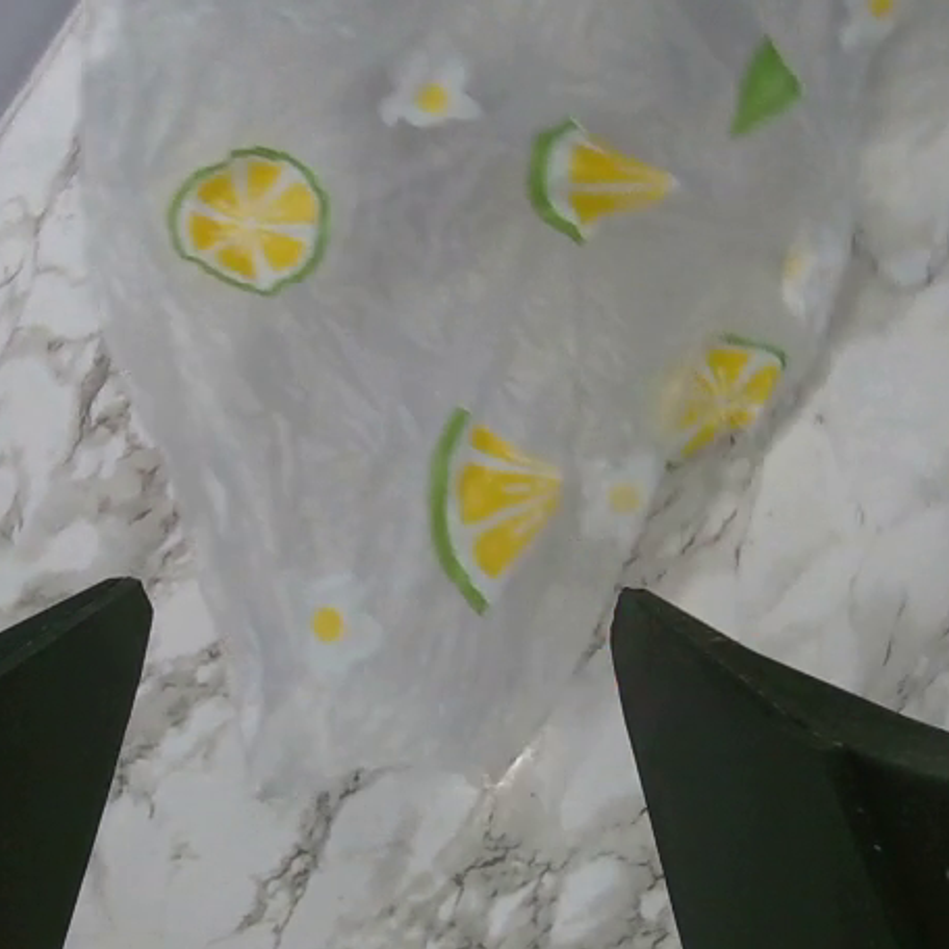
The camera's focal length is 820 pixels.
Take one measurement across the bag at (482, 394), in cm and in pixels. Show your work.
True size ≈ 27.3 cm
Endpoints: (134, 394), (791, 394)
Size in the image = 791 − 134 = 657 px
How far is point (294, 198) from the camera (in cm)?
30.9
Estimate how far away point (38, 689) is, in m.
0.107
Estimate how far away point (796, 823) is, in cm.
7.8
